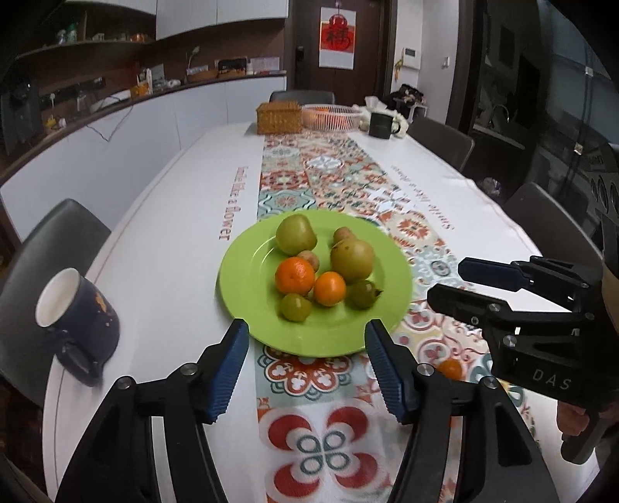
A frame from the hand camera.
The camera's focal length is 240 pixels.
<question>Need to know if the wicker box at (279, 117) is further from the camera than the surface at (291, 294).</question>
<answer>yes</answer>
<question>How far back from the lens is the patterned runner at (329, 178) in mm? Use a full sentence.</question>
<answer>From the lens, the patterned runner at (329, 178) is about 471 millimeters away.</answer>
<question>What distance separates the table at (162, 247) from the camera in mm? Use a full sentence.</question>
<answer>The depth at the table at (162, 247) is 311 millimeters.</answer>
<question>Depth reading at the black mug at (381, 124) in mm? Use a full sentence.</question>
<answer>From where the picture was taken, the black mug at (381, 124) is about 720 millimeters away.</answer>
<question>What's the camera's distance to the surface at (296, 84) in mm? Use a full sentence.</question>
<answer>The surface at (296, 84) lies at roughly 1747 millimeters from the camera.</answer>
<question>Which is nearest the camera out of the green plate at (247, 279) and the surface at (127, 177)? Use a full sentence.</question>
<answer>Measured from the camera, the closer of the green plate at (247, 279) and the surface at (127, 177) is the green plate at (247, 279).</answer>
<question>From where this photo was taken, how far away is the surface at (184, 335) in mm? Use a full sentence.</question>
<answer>The surface at (184, 335) is at a depth of 216 millimeters.</answer>
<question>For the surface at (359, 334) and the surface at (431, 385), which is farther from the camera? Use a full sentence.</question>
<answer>Of the pair the surface at (359, 334) and the surface at (431, 385), the one farther out is the surface at (359, 334).</answer>
